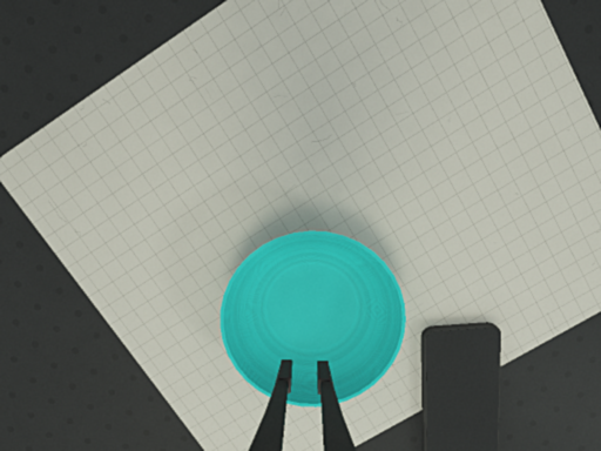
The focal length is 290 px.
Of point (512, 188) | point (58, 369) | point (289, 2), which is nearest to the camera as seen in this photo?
point (289, 2)

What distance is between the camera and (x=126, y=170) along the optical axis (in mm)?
250

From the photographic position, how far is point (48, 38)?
9.31 inches

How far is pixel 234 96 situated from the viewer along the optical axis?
24.2cm

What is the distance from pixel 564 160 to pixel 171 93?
1.105 ft

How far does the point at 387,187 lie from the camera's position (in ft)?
0.830

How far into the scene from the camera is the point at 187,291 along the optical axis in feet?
0.868

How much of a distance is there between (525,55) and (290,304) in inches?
11.27

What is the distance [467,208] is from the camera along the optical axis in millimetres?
256

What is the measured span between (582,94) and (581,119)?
20 mm

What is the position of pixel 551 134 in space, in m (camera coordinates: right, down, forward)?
(0.213, -0.077, 0.248)

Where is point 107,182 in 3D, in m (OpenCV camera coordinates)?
(-0.166, -0.037, 0.251)

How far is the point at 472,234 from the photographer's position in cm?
25.9

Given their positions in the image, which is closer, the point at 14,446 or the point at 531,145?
the point at 531,145

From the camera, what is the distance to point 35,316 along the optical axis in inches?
10.56

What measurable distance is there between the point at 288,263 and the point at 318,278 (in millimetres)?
31

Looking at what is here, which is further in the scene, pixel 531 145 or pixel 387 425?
pixel 387 425

